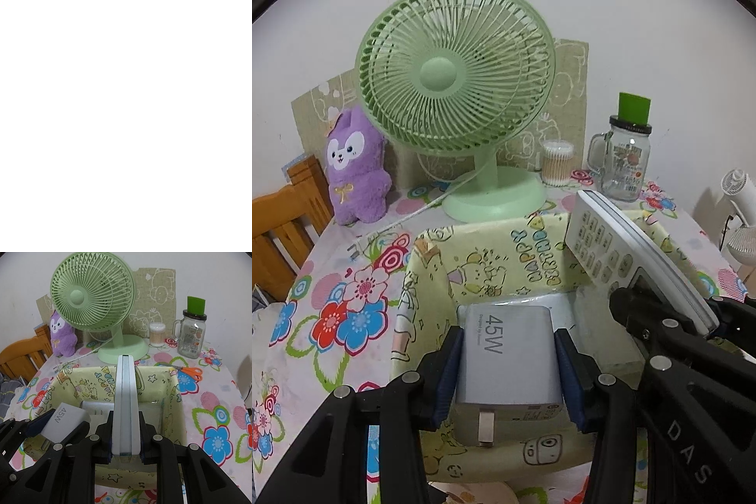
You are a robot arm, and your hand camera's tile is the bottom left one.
| the cotton swab tub located at <157, 334> ↔ the green desk fan located at <95, 302> distance | 233 mm |
| 3D distance between the white remote control located at <125, 399> and the green lid located at <196, 306> | 303 mm |
| farthest of the basket located at <175, 407> and the cotton swab tub located at <157, 334> | the cotton swab tub |
| the green lid located at <196, 306> depth | 216 mm |
